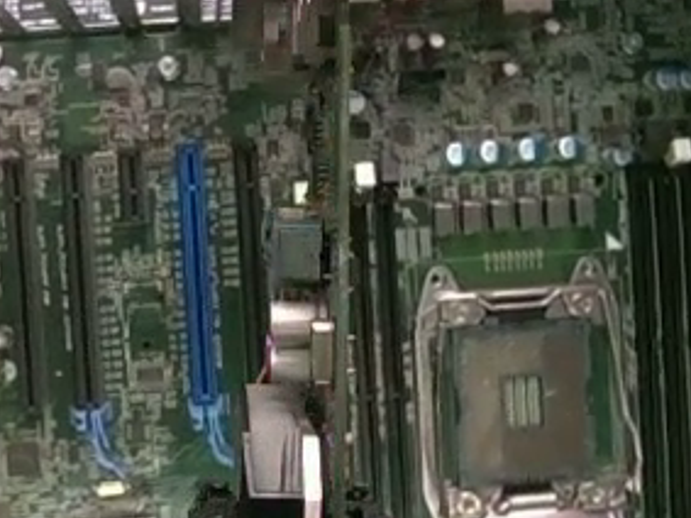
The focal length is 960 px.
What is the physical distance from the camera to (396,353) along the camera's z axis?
0.353 metres

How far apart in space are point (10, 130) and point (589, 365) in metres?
0.228

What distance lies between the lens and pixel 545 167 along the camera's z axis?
36.2 cm

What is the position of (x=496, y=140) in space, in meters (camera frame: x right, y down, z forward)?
(0.055, -0.044, 0.359)

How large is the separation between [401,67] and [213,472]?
16.2 cm

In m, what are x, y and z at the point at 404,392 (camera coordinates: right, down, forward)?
(0.021, 0.048, 0.356)

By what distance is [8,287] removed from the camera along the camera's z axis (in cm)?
33.4

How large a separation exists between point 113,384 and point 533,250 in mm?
161

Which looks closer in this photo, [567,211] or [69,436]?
[69,436]

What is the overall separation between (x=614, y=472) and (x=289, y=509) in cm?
25.8

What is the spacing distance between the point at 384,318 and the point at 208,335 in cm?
6.4

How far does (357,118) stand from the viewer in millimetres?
351

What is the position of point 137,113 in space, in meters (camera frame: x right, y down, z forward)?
(-0.075, -0.052, 0.340)

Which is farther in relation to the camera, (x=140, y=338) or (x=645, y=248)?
(x=645, y=248)

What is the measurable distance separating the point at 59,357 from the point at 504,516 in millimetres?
169

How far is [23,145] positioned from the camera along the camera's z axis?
0.334 m

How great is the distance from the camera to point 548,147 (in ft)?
1.184

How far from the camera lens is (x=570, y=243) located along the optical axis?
36.4 cm

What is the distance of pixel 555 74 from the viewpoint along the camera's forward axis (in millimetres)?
361

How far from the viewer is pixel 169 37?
341 millimetres
